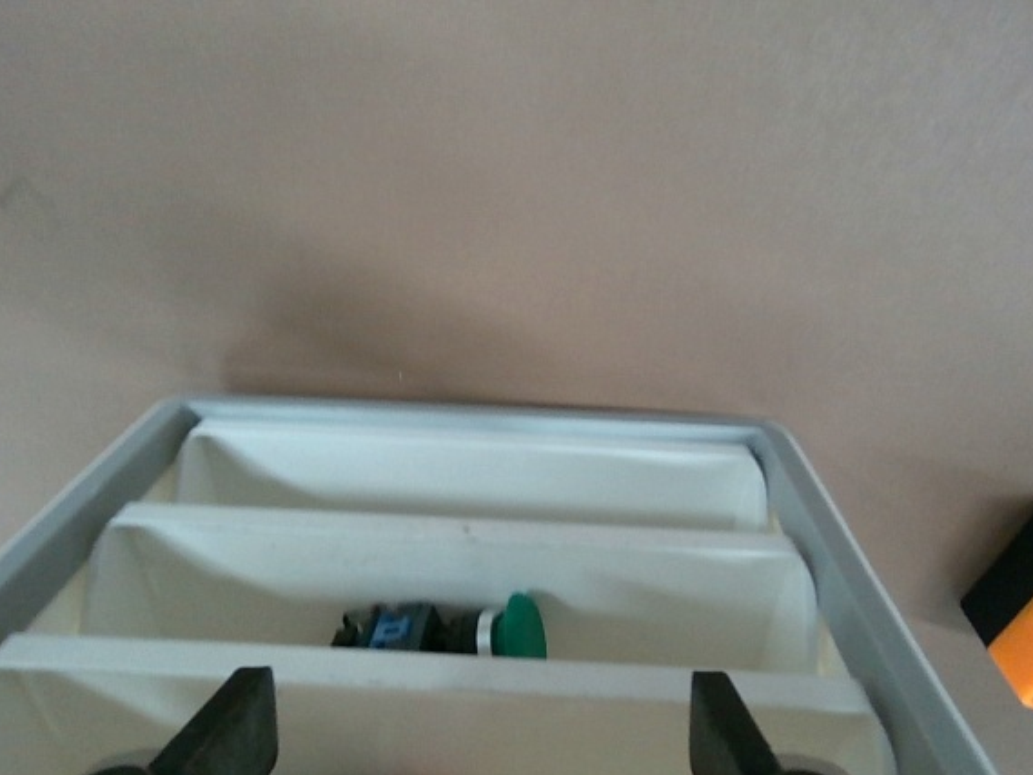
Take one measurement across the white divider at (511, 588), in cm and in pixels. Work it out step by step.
Real span ≈ 25.4 cm
Endpoints: (93, 566), (816, 605)
Span in the image = sqrt((816 - 93)^2 + (605 - 566)^2) = 724 px
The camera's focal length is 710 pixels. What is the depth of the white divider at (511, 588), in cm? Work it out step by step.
Distance = focal length * real span / span in the image = 710 * 25.4 / 724 = 24.9 cm
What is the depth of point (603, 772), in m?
0.206
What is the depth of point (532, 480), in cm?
31.6
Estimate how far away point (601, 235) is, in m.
0.285
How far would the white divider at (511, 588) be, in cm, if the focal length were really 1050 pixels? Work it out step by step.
Distance = focal length * real span / span in the image = 1050 * 25.4 / 724 = 36.8 cm
